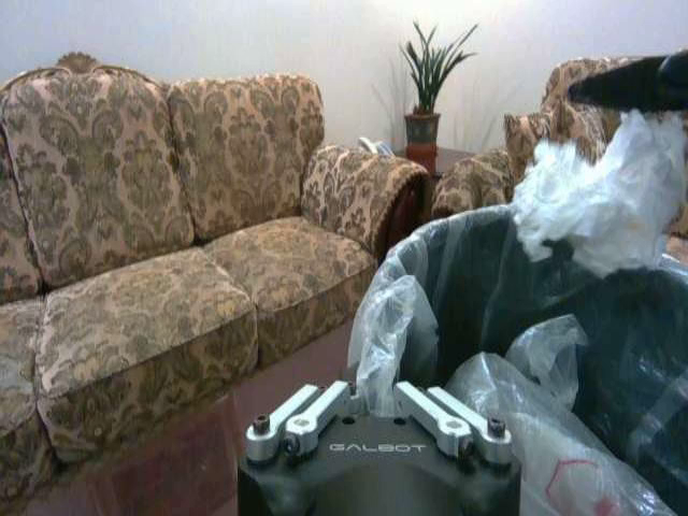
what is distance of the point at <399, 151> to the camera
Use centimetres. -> 273.8 cm
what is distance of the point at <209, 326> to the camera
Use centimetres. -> 105.0 cm
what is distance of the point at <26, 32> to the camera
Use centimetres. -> 138.7 cm
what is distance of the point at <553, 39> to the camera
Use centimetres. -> 249.4 cm
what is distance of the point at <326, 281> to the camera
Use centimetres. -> 129.3 cm
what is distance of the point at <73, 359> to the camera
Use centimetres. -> 92.9 cm
